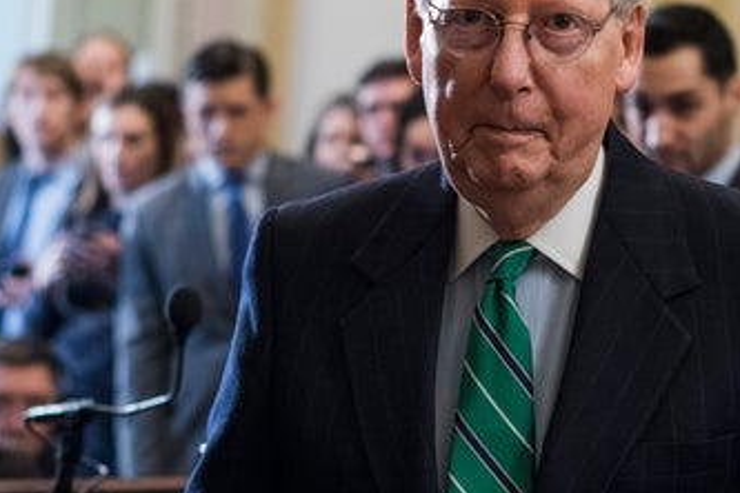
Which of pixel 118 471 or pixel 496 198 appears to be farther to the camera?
pixel 118 471

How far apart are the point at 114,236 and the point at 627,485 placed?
167 inches

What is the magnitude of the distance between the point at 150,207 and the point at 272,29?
3314 millimetres

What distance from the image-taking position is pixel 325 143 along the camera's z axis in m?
6.57

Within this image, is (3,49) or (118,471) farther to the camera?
(3,49)

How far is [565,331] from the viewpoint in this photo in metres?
2.10

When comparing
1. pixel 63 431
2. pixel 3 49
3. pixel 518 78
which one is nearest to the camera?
pixel 518 78

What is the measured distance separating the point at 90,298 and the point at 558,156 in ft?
13.5

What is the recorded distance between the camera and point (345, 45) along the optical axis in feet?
27.6

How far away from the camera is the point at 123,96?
21.3ft

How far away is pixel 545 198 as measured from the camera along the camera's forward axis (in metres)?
2.09

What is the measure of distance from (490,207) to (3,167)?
575 centimetres

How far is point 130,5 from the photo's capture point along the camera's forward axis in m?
13.0

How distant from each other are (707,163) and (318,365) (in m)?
2.48

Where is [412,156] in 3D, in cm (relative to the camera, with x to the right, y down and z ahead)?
(11, -23, 574)

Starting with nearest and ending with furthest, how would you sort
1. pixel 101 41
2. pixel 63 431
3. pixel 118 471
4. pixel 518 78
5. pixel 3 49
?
pixel 518 78, pixel 63 431, pixel 118 471, pixel 101 41, pixel 3 49

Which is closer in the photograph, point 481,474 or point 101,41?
point 481,474

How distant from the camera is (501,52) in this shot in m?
2.02

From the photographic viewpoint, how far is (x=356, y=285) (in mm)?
2132

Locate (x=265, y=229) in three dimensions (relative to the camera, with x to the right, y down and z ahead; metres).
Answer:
(-0.10, -0.02, 2.19)

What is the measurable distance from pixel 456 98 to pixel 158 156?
14.4 feet

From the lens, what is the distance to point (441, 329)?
6.95ft

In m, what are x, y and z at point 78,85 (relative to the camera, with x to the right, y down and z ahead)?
(-0.96, -0.53, 7.52)
